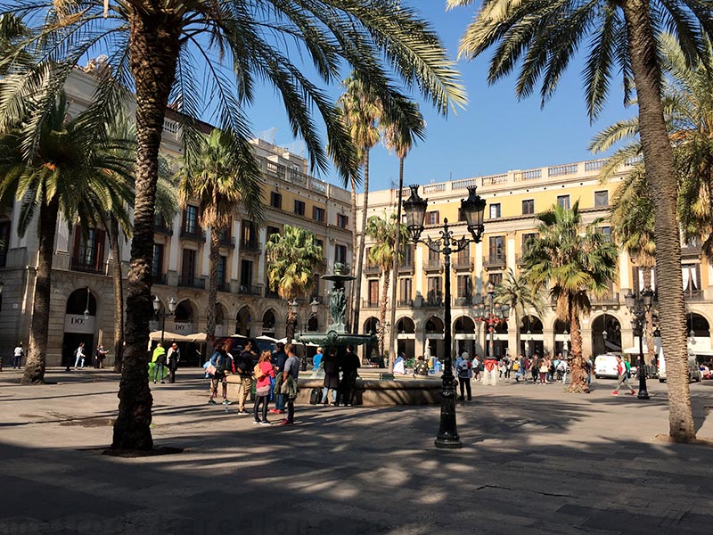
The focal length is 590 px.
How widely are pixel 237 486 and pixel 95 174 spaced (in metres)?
15.5

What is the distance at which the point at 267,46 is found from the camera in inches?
406

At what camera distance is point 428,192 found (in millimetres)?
55438

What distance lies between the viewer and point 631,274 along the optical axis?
46094 millimetres

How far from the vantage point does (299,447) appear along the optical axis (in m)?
9.05

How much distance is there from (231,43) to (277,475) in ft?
24.1

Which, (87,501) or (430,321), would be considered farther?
(430,321)

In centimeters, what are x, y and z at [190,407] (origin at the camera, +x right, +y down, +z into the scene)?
(-407, 342, 1447)

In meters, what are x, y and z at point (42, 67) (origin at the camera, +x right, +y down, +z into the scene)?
(-5.60, -3.57, 10.53)

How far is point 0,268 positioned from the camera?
32219 mm

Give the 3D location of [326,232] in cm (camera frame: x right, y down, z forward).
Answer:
(-274, -323, 5416)

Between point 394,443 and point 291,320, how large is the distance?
26.7 metres

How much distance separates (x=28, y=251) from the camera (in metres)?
31.4

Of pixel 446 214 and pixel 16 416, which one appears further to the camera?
pixel 446 214

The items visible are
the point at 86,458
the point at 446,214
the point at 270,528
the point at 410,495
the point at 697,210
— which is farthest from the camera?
the point at 446,214

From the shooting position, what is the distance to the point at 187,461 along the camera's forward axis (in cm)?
754

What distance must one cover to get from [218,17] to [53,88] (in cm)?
344

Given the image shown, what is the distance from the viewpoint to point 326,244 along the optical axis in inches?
2137

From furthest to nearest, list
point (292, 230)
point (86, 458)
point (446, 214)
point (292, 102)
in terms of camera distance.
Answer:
1. point (446, 214)
2. point (292, 230)
3. point (292, 102)
4. point (86, 458)

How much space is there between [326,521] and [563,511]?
2292 mm

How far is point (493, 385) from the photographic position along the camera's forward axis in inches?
1131

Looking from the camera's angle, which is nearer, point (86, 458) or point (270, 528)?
point (270, 528)

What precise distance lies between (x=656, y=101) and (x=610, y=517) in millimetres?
8835
